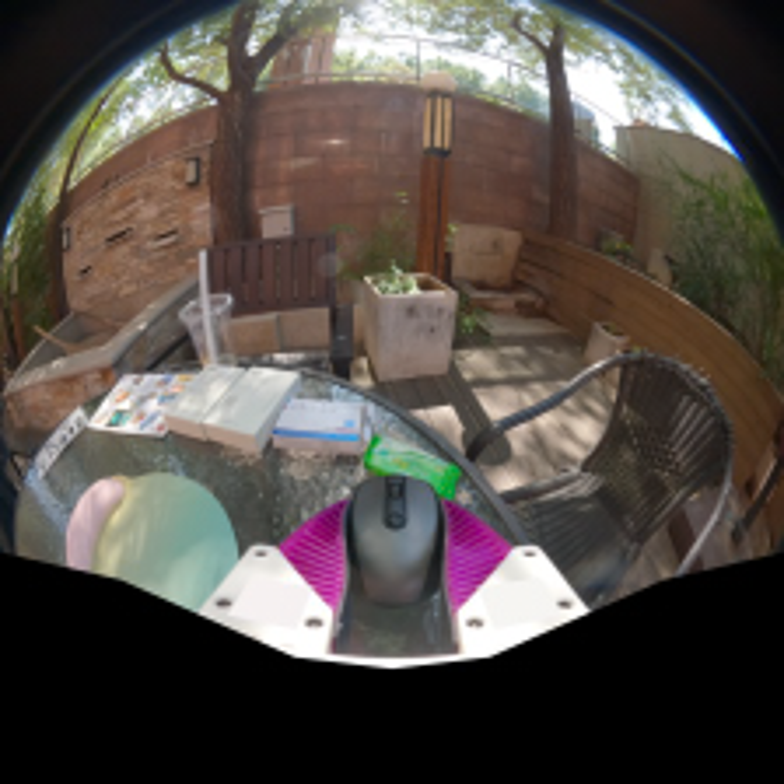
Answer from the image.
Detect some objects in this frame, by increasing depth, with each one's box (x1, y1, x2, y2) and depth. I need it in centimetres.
- green wipes packet: [364, 434, 462, 500]; 28.7 cm
- white box: [164, 364, 245, 441]; 30.7 cm
- white box: [203, 368, 301, 452]; 31.6 cm
- white box: [273, 399, 364, 455]; 32.1 cm
- clear plastic cup: [178, 294, 234, 364]; 37.8 cm
- brown wooden bench: [206, 234, 354, 382]; 95.0 cm
- wooden lamp post: [416, 74, 455, 280]; 150.7 cm
- stone planter: [364, 273, 458, 382]; 159.7 cm
- stone planter: [584, 322, 630, 385]; 181.5 cm
- white box: [259, 206, 294, 238]; 251.5 cm

